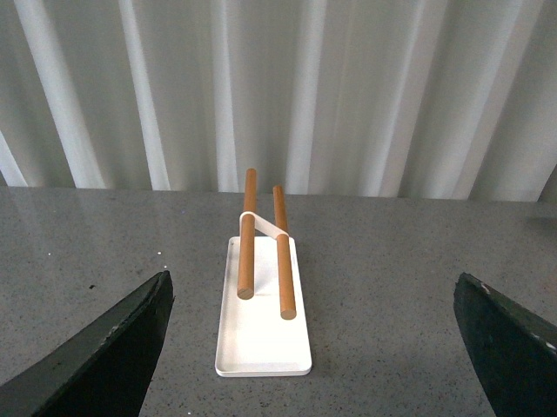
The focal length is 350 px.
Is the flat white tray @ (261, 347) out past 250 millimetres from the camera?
Yes

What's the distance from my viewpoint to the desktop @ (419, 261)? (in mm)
559

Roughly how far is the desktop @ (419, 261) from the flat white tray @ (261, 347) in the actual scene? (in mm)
303

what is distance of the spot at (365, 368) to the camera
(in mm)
383

